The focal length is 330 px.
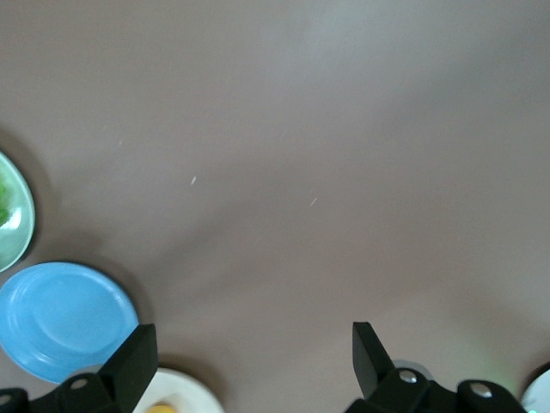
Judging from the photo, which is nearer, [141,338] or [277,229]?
[141,338]

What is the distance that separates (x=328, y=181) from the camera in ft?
1.416

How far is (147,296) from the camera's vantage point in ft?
1.555

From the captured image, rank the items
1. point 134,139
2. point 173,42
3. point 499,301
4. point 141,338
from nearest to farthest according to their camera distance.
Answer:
point 141,338
point 173,42
point 134,139
point 499,301

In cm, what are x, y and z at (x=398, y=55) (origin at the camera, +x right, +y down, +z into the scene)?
(14.2, -17.9, 38.8)

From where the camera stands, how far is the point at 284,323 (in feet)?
1.610

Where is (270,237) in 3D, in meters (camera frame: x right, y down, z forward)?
(-0.009, 0.041, 0.452)

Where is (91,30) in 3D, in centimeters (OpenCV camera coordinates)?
(-21.3, -20.3, 37.7)

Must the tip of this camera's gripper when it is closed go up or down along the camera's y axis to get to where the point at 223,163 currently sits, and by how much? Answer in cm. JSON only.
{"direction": "up", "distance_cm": 11.5}

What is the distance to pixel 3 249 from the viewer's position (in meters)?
0.427

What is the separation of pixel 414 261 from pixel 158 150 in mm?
376

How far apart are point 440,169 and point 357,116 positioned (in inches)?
5.13

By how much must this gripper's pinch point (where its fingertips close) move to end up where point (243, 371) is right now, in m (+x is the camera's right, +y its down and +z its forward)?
(-0.041, 0.194, 0.350)

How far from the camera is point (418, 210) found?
0.444 meters

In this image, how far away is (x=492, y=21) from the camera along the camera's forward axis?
0.379m

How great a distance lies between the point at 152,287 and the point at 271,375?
22.9 cm

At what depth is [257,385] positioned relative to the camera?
1.713ft

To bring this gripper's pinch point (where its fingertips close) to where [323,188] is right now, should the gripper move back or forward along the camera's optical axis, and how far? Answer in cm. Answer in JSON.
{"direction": "forward", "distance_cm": 27.0}

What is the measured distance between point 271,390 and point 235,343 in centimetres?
10.4

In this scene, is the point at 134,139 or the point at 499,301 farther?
the point at 499,301

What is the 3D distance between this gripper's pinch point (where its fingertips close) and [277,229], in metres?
0.287

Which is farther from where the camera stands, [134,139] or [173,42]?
[134,139]

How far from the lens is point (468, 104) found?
0.405 m

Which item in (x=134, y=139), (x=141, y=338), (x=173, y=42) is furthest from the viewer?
(x=134, y=139)

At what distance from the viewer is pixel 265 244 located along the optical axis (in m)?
0.455

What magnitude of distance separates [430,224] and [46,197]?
51.1 centimetres

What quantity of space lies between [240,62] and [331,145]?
5.82 inches
